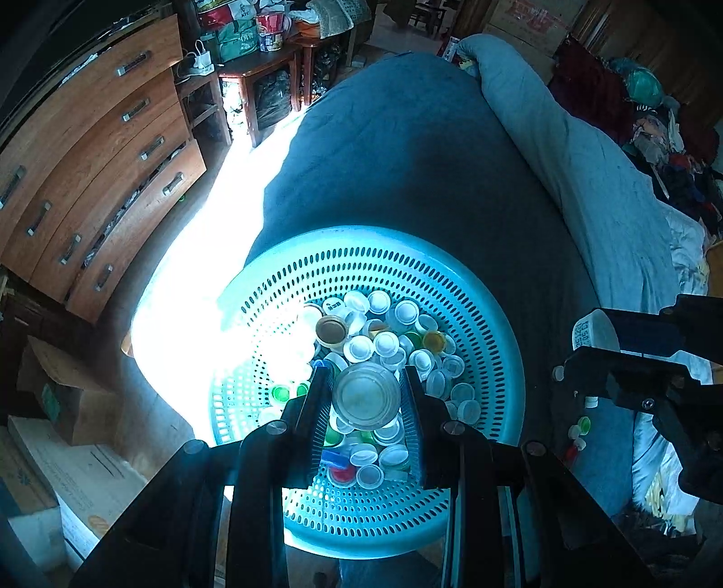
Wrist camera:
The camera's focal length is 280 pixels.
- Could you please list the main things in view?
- A basket of caps, a bed with blue bedding, a chest of drawers, cardboard boxes, bags and black grippers.
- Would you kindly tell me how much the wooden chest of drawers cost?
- I'm sorry, but the photo can't show how much the chest of drawers cost.
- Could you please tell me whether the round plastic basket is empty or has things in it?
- The basket has many small caps or lids in it.
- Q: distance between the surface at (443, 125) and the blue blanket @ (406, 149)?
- 16.5 centimetres
